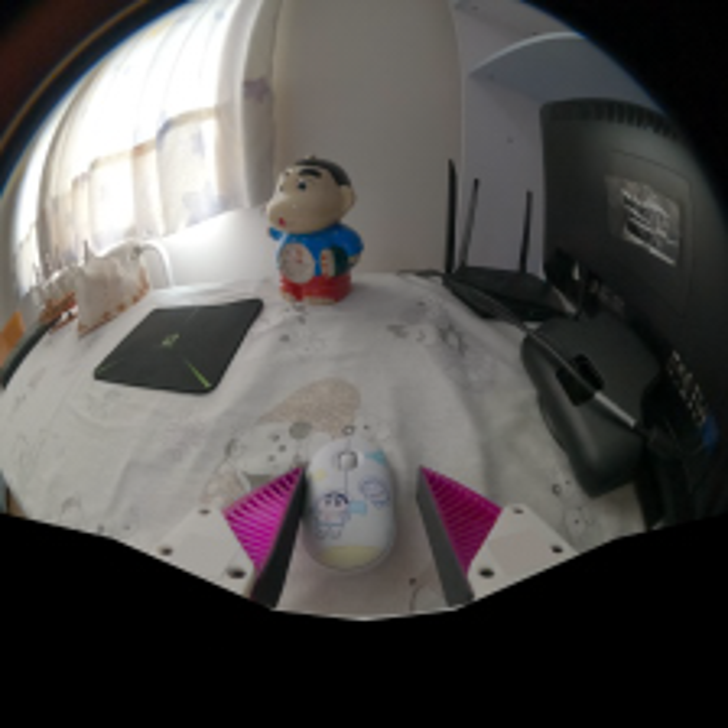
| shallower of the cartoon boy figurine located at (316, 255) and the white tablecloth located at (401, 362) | The white tablecloth |
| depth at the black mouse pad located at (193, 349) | 13.0 inches |
